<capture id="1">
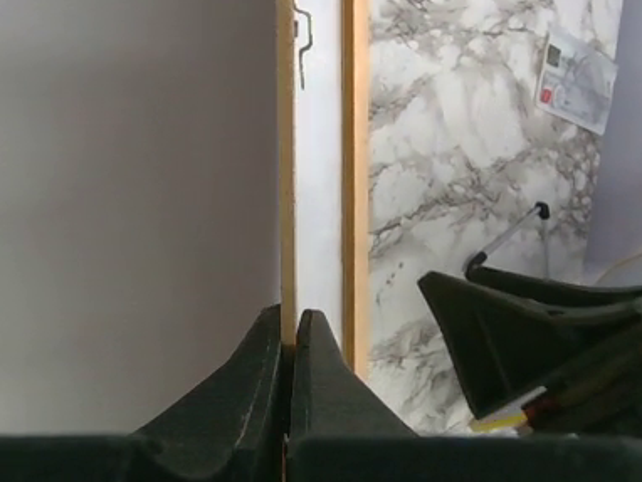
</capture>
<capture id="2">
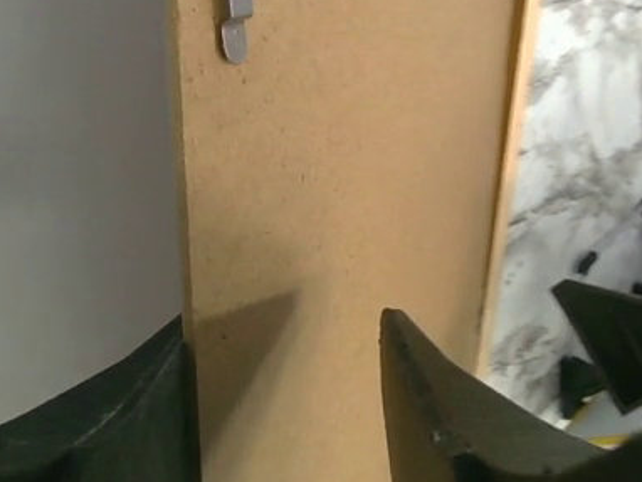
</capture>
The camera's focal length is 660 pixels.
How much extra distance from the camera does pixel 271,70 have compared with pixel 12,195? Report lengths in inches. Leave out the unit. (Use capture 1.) 3.8
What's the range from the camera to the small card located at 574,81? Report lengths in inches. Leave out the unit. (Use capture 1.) 27.5
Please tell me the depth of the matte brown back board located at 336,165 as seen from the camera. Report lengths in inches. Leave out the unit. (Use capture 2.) 7.2
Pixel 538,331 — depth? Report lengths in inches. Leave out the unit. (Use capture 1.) 12.2
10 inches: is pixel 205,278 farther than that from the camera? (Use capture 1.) yes
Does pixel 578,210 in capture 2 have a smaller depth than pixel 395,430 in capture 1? no
